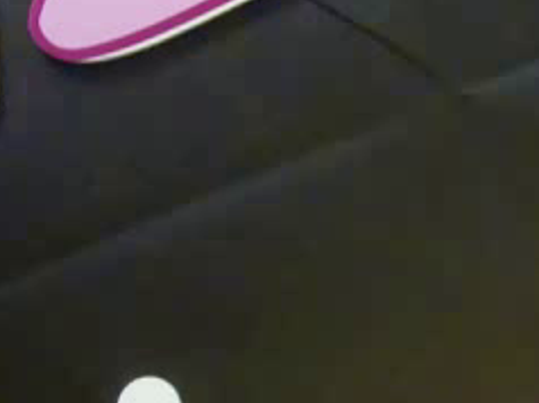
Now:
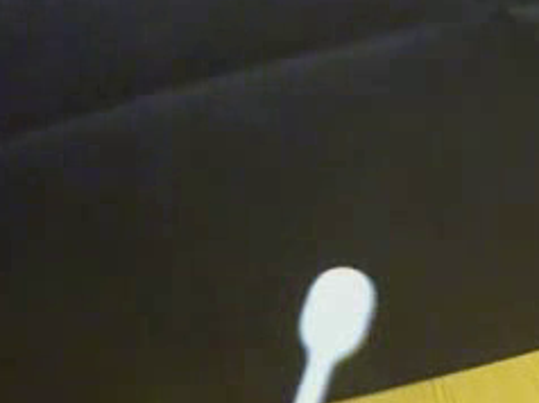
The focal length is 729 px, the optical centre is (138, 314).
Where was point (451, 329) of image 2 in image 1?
out of view
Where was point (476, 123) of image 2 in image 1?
[447, 213]
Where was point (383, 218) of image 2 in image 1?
[371, 320]
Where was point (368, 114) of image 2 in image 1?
[336, 221]
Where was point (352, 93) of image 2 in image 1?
[316, 203]
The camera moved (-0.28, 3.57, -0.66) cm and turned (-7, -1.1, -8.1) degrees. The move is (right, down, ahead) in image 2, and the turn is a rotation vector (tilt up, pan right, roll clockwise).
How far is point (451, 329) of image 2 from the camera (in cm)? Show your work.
Match in image 1: out of view, so can't triangulate
Depth by eye ≈ 39.4 cm
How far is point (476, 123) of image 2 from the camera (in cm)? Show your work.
Match in image 1: (447, 213)
Lens distortion: too large to triangulate
Depth by eye ≈ 32.8 cm
